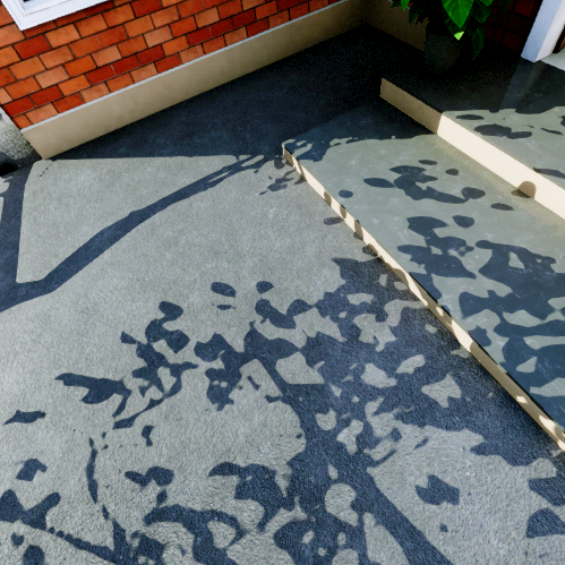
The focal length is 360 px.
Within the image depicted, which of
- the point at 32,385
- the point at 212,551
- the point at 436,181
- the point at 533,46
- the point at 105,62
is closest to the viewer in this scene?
the point at 212,551

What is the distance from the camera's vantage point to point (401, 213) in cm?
240

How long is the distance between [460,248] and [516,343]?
61 cm

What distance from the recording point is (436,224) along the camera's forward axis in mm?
2319

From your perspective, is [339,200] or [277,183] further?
[277,183]

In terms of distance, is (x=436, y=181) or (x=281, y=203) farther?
(x=281, y=203)

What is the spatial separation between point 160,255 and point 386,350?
1.69 m

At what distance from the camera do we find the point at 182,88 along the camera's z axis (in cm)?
360

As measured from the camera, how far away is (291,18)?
3.62 m

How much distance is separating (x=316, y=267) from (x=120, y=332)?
1349 millimetres

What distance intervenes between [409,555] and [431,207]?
1.86m

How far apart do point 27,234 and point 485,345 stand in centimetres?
338

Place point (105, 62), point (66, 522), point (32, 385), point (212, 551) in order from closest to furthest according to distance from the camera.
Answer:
point (212, 551) < point (66, 522) < point (32, 385) < point (105, 62)

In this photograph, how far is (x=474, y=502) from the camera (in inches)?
67.7

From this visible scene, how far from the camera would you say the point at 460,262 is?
2164mm

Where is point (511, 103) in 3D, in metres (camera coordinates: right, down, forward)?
(1.64, -1.29, 2.53)

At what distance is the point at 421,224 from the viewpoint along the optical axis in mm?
2332

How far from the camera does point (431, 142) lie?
2.71 meters

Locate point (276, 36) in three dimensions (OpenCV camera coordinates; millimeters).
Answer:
(-61, -2648, 3681)

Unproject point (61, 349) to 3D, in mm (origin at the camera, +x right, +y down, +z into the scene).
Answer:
(-1427, 421, 2349)

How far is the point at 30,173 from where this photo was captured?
132 inches

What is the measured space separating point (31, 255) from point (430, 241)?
9.71 feet

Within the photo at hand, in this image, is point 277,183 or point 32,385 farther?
point 277,183
